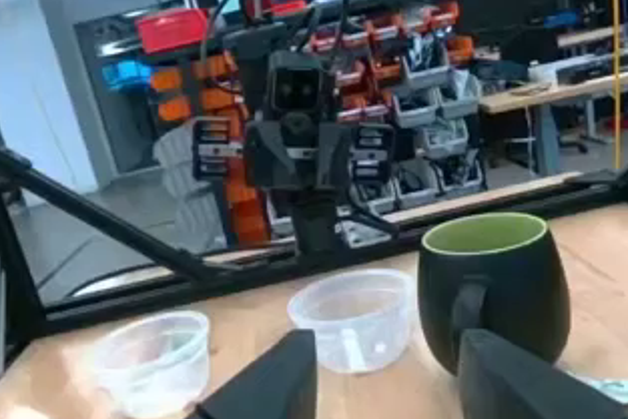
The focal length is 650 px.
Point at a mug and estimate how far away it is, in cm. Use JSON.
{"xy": [490, 271], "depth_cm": 37.8}
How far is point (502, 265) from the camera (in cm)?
37.3
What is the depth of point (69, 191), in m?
0.73
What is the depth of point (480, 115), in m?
2.35
